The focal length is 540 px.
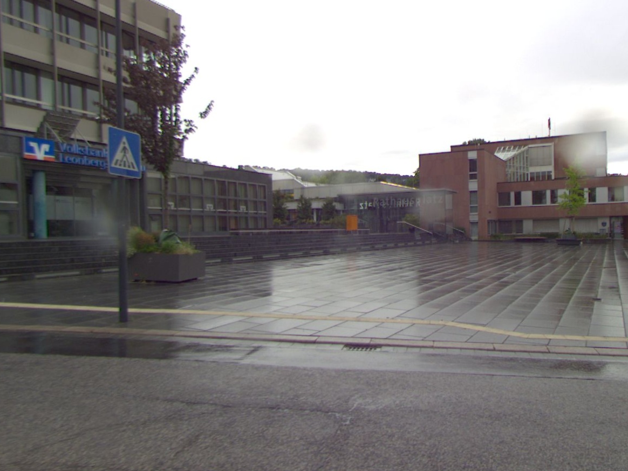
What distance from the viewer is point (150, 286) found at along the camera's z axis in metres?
14.2

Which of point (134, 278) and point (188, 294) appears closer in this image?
point (188, 294)

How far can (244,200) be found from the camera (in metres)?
34.3

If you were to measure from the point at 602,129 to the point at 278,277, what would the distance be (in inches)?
2493

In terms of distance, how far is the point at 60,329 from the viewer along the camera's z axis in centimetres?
881

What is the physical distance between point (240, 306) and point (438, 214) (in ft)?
164

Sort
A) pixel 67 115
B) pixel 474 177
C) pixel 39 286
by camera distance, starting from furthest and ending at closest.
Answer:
pixel 474 177, pixel 67 115, pixel 39 286

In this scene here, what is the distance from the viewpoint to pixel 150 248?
47.3ft

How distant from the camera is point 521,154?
72787mm

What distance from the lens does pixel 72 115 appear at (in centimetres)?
2593

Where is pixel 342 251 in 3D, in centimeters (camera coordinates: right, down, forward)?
(159, 82, 2912)

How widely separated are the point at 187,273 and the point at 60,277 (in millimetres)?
3717

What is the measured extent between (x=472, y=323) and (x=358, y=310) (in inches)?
88.7

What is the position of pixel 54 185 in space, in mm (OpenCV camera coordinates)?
(-11109, -2055, 24604)

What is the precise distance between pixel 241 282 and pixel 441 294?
17.3 ft

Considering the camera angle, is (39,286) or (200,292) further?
(39,286)

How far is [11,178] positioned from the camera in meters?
22.0

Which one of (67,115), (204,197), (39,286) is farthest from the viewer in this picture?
(204,197)

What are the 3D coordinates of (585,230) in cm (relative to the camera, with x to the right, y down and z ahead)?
(3029, -60, 5673)

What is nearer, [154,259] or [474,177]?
[154,259]

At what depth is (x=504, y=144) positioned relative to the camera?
70990 millimetres

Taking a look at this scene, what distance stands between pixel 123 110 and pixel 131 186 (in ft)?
43.3

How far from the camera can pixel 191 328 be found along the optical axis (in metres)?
8.74
